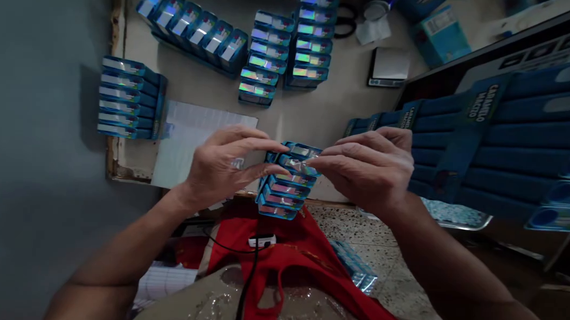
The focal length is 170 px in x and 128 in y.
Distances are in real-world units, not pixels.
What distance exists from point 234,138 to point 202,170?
0.179ft

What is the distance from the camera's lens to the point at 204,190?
0.169 metres

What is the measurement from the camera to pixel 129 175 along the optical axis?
0.451 m

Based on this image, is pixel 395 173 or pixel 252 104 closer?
pixel 395 173

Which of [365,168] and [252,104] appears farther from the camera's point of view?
[252,104]

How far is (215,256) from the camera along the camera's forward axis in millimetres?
390

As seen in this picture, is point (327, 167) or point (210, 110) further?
point (210, 110)

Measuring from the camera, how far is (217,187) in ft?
0.563

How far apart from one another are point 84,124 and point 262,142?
48.5cm

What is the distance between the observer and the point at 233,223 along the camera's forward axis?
1.820 ft

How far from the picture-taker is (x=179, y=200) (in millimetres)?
179

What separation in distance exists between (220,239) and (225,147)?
1.468ft

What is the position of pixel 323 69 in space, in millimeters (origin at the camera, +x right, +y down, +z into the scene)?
(83, -268, 427)

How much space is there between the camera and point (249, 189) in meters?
0.536

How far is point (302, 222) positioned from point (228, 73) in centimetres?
59.6

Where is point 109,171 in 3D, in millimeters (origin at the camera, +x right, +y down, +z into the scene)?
(-511, 41, 429)

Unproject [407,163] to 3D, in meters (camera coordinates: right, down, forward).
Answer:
(0.112, 0.006, 0.180)

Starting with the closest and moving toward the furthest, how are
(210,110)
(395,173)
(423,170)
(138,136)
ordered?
(395,173) → (423,170) → (138,136) → (210,110)

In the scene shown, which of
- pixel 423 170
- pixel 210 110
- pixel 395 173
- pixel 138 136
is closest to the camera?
pixel 395 173

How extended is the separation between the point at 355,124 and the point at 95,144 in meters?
0.701

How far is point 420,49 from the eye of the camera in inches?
22.16

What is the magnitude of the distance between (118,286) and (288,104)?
23.00 inches

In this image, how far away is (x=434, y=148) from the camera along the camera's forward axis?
0.998ft
